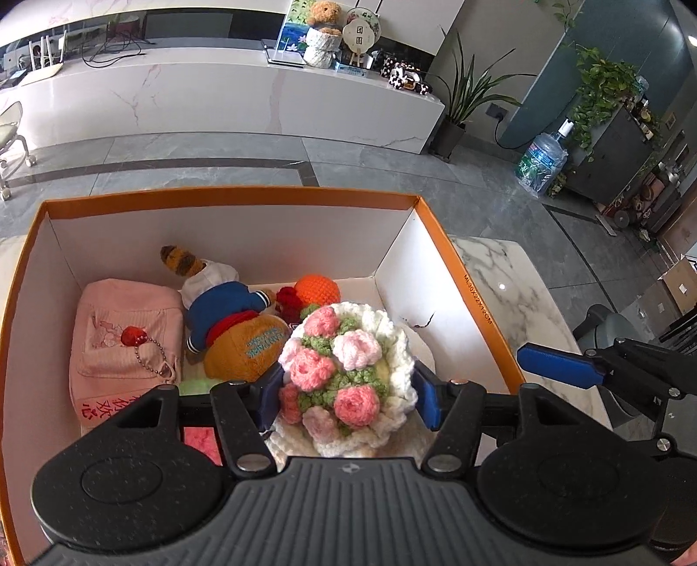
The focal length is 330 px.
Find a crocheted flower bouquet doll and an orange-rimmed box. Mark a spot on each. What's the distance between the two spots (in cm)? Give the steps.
Crocheted flower bouquet doll: at (347, 394), depth: about 10.9 cm
Orange-rimmed box: at (388, 254), depth: about 31.2 cm
Gap across the image: about 8.1 cm
Depth gap = 31.2 - 10.9 = 20.3 cm
Total distance = sqrt(gap across the image^2 + depth gap^2) = sqrt(8.1^2 + 20.3^2) = 21.9 cm
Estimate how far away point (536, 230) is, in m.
1.537
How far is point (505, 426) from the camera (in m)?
0.090
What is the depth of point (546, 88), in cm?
154.3
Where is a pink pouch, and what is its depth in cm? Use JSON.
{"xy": [107, 376], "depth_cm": 16.3}
